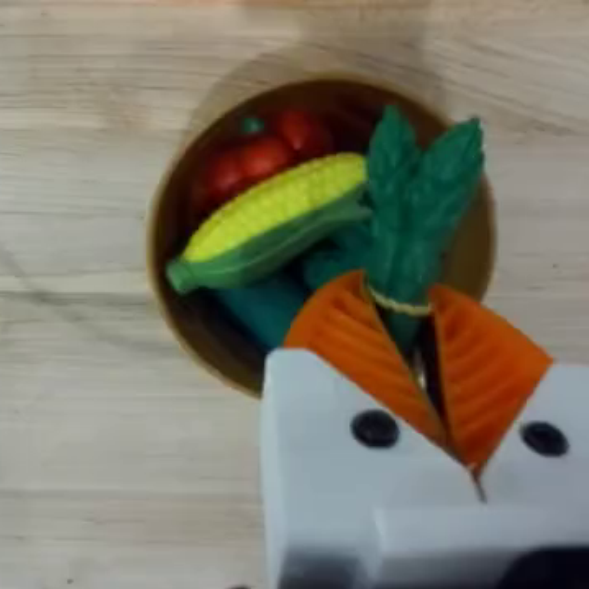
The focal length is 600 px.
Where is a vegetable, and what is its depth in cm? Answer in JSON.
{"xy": [296, 207], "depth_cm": 23.1}
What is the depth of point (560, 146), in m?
0.315
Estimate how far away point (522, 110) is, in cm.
30.9
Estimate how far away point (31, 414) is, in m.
0.372
